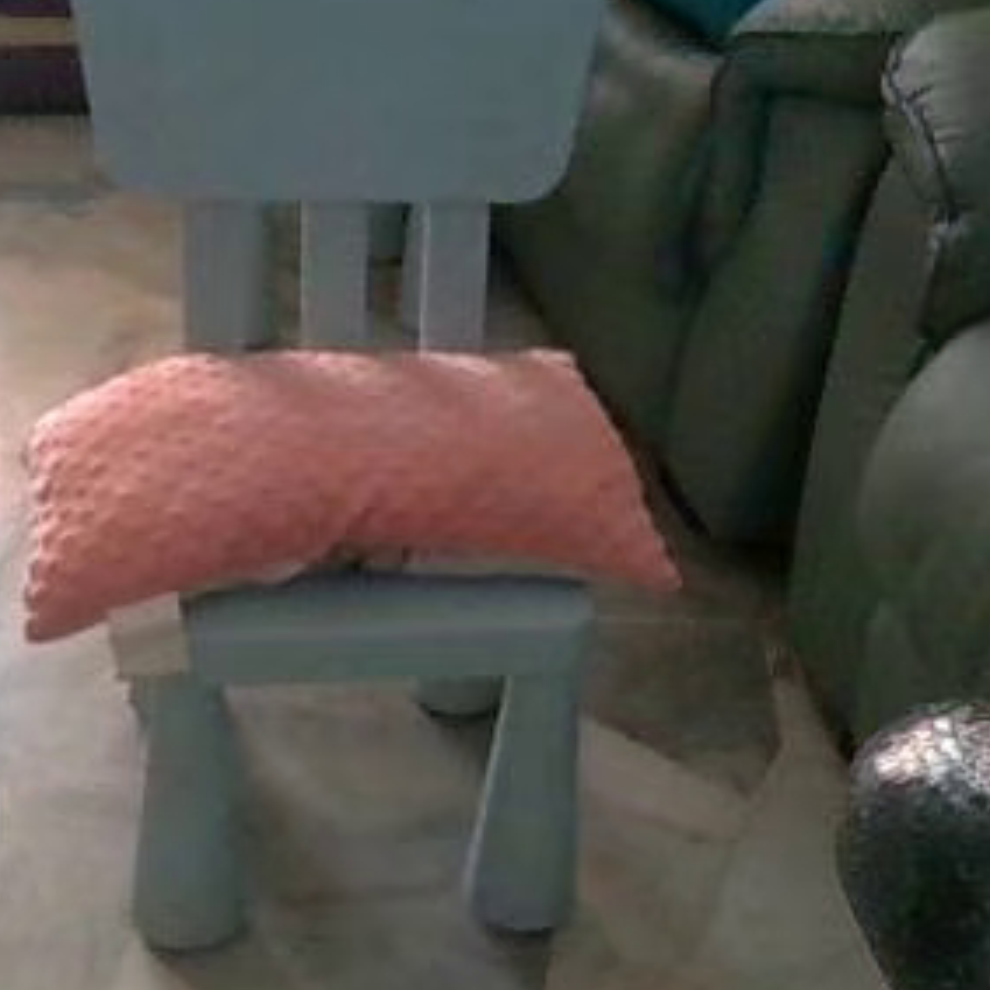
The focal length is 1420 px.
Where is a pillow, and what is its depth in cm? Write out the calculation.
Pixel: (190, 474)
Edge pixels: (37, 503), (626, 456)
Size in pixels = sqrt((626 - 37)**2 + (503 - 456)**2) = 591 px
Physical size ~ 40.6 cm
Distance from the camera = focal length * physical size / size in pixels = 1420 * 40.6 / 591 = 97.5 cm
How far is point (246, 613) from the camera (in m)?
0.92
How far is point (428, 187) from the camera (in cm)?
105.3
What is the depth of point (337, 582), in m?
0.94
